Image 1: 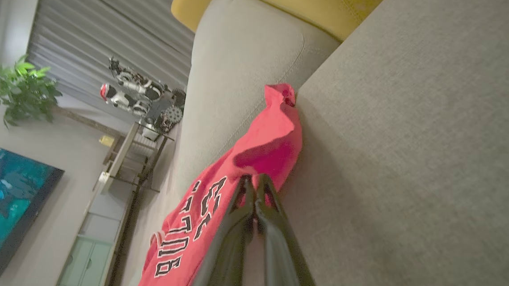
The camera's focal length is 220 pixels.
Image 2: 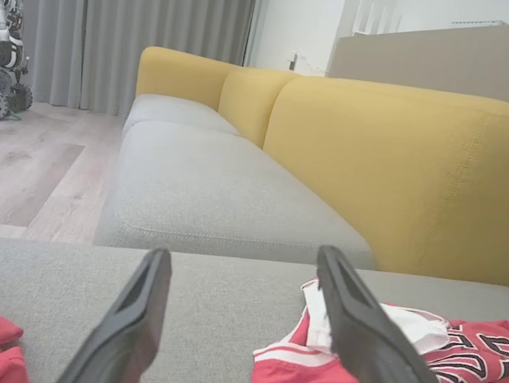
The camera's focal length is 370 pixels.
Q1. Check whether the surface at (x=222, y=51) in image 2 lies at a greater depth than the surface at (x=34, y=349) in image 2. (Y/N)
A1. Y

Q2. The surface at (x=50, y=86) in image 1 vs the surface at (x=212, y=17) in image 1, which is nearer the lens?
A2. the surface at (x=212, y=17) in image 1

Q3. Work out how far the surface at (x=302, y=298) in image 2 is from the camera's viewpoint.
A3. approximately 1.4ft

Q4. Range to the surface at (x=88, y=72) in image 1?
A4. approximately 10.8ft

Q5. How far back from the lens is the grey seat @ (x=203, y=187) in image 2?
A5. approximately 2.6ft

